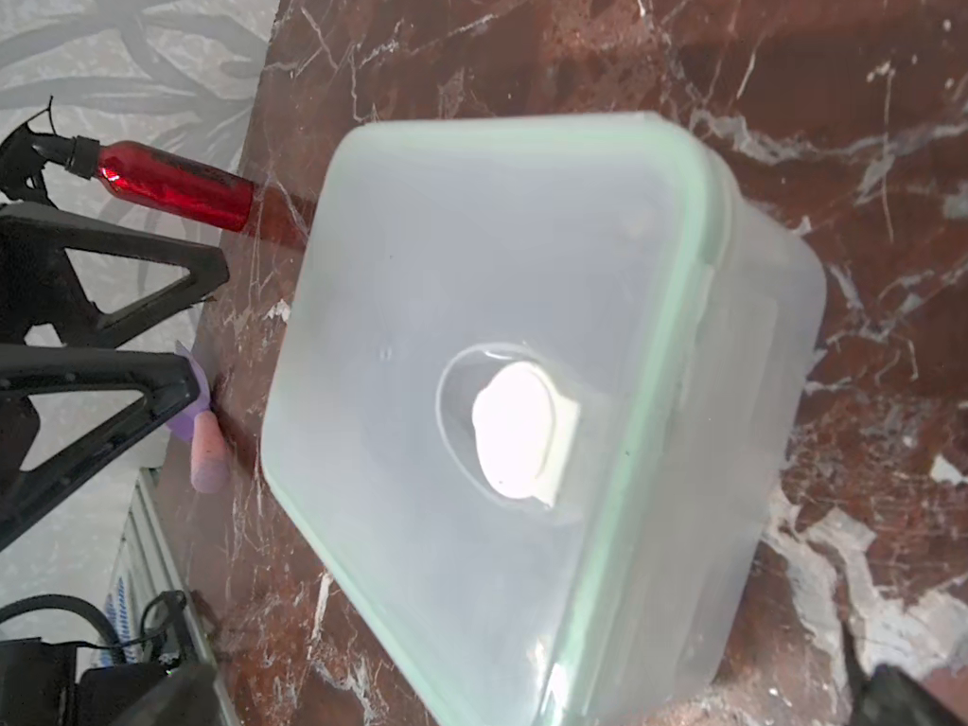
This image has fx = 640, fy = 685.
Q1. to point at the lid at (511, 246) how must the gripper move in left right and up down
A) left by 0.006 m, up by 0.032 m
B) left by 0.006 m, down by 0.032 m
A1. A

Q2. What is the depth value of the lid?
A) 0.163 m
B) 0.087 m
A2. A

